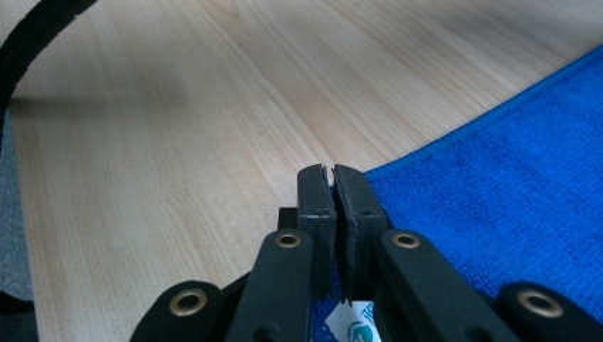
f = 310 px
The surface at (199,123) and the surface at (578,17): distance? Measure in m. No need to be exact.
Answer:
0.23m.
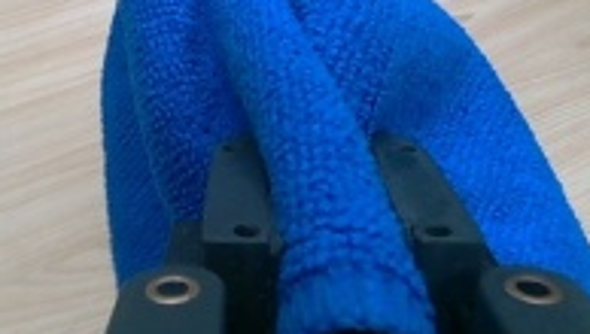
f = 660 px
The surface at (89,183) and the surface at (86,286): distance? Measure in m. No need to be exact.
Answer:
0.05m.
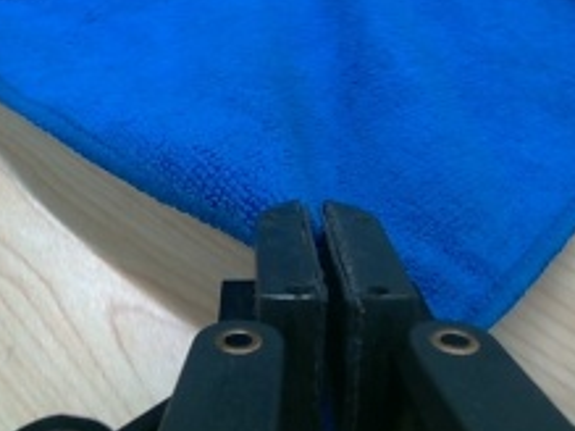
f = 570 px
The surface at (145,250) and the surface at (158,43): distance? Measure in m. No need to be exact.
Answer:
0.07m.
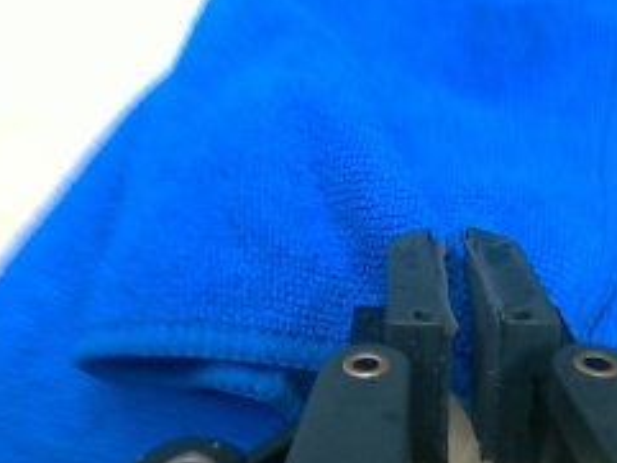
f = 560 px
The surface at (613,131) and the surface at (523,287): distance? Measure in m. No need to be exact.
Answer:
0.10m.
